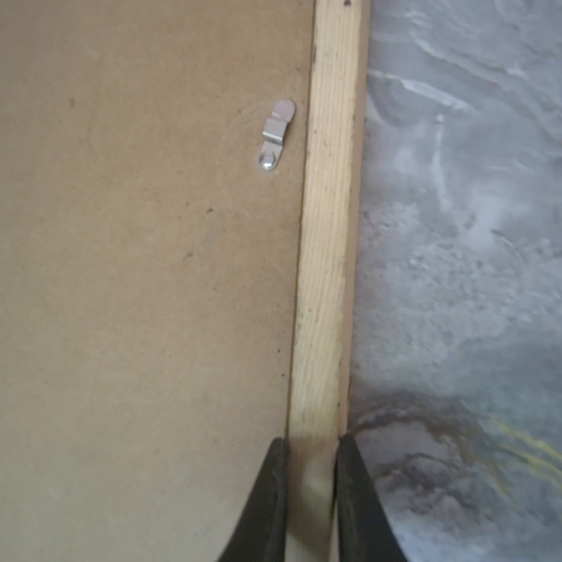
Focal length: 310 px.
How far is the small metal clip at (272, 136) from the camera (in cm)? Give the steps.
True size ≈ 2.5 cm
Edges: (262, 169), (285, 99)
Size in pixels = sqrt((285 - 262)^2 + (169 - 99)^2) = 74 px
Distance = focal length * true size / size in pixels = 310 * 2.5 / 74 = 10.5 cm
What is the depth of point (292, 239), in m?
0.107
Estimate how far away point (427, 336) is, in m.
0.101
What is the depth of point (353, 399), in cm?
10.6
